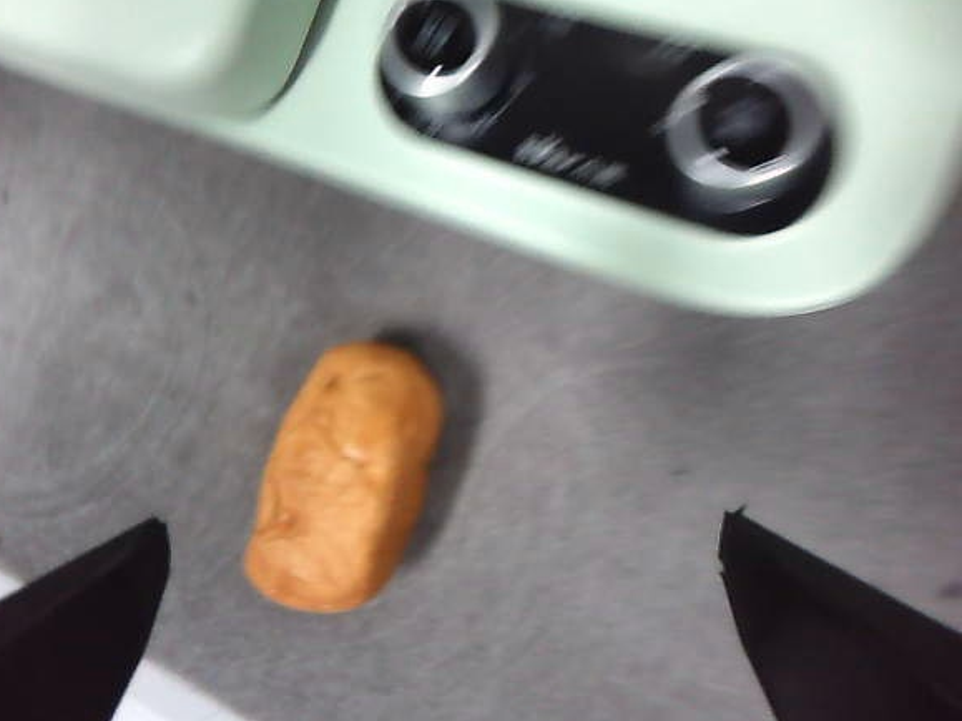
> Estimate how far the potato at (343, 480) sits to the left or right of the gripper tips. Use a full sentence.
Relative to the jaws, the side-to-side position of the potato at (343, 480) is 33 millimetres left.
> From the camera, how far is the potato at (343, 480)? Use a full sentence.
The camera is separated from the potato at (343, 480) by 237 millimetres.
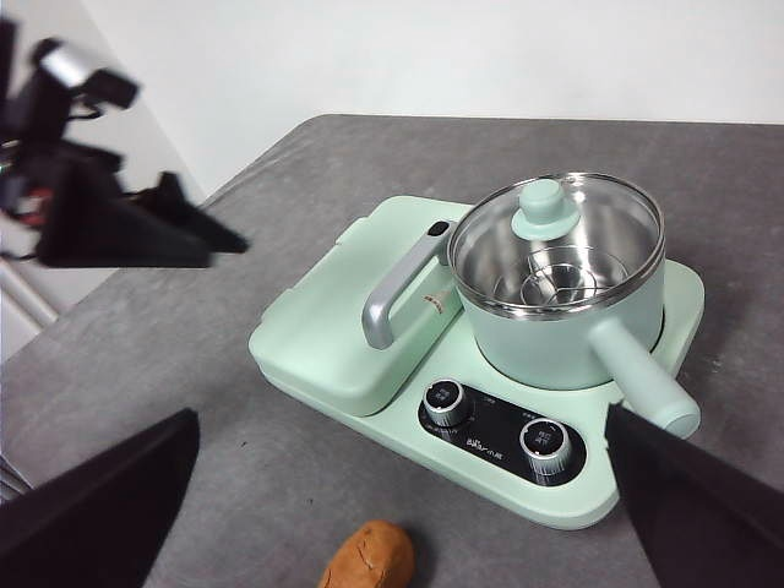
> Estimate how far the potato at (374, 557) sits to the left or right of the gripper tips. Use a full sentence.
Relative to the jaws, the side-to-side position of the potato at (374, 557) is 20 millimetres left.
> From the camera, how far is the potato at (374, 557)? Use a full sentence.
The camera is separated from the potato at (374, 557) by 384 millimetres.
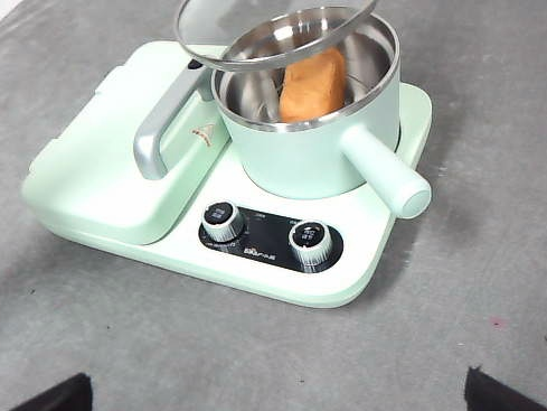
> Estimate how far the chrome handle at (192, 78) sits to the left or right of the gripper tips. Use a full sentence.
Relative to the jaws, the side-to-side position of the chrome handle at (192, 78) is 78 millimetres left.
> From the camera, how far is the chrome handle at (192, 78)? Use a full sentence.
The camera is separated from the chrome handle at (192, 78) by 467 millimetres.
